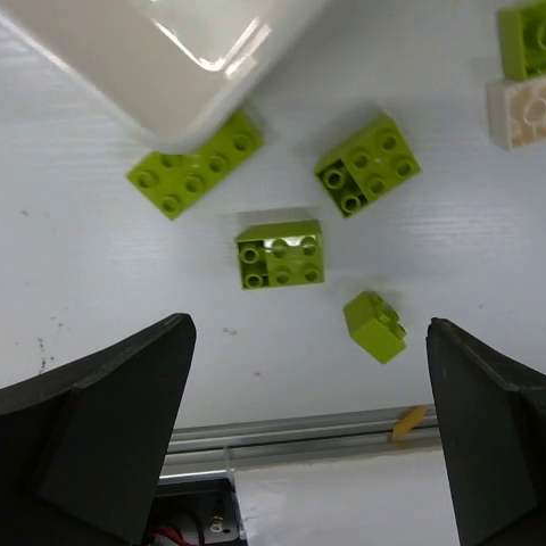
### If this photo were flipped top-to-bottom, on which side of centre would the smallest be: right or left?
right

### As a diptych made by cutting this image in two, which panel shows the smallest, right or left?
right

